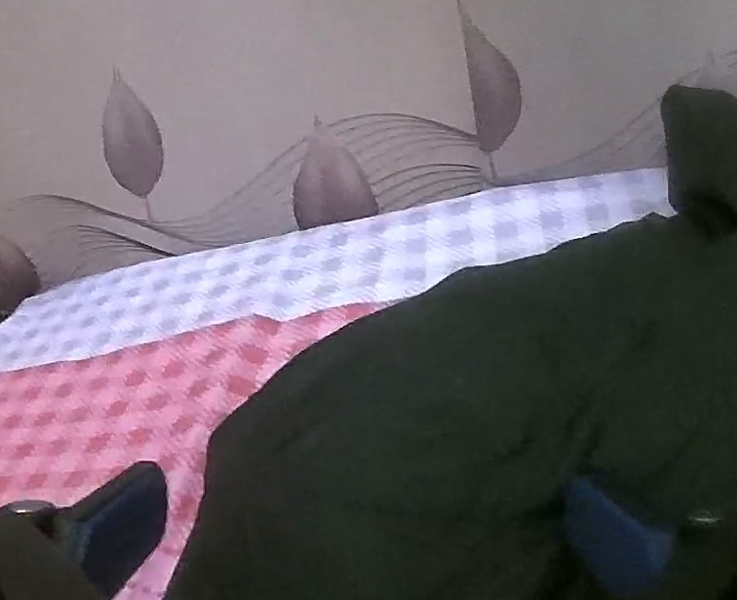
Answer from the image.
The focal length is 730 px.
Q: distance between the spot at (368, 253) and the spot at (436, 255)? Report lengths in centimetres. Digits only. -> 4.4
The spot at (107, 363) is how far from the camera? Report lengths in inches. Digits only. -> 16.1
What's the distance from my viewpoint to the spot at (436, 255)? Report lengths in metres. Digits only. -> 0.402
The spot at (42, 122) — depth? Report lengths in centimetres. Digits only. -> 47.8
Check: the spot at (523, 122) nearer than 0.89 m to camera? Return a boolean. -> true
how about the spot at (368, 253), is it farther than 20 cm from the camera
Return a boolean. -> true
